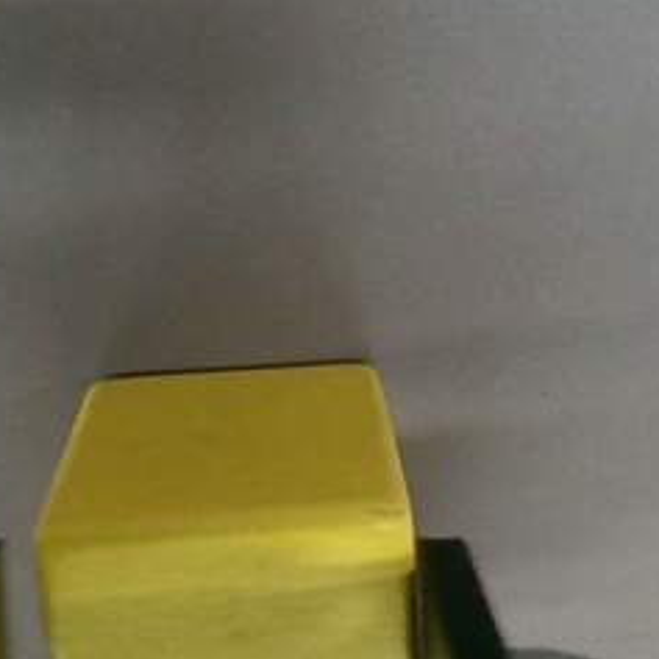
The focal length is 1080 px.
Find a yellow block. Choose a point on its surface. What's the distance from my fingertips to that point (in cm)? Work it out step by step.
Where the fingertips would meet: at (208, 588), depth: about 16.4 cm
Yellow block: at (226, 532), depth: about 14.0 cm
Ahead = object depth - fingertip depth = 14.0 - 16.4 = -2.4 cm
Right of the fingertips: about 0.4 cm
Down from the fingertips: about -1.6 cm
Distance = sqrt(ahead^2 + right^2 + down^2) = sqrt((-2.4)^2 + 0.4^2 + (-1.6)^2) = 2.9 cm
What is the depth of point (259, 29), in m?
0.170
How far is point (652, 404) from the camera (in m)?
0.186
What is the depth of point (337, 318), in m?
0.182
